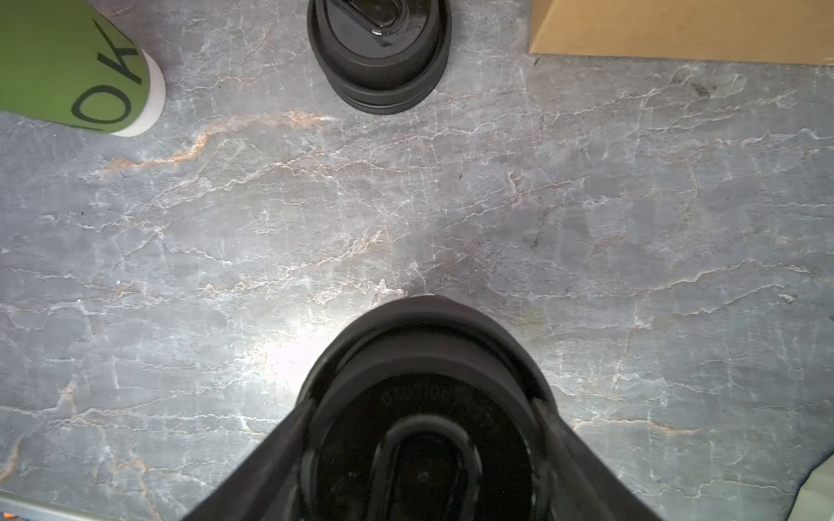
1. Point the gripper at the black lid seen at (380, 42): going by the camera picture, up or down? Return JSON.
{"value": "up"}
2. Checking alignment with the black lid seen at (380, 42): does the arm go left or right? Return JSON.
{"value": "left"}
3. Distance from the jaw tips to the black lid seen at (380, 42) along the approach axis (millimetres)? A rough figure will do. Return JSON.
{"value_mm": 135}
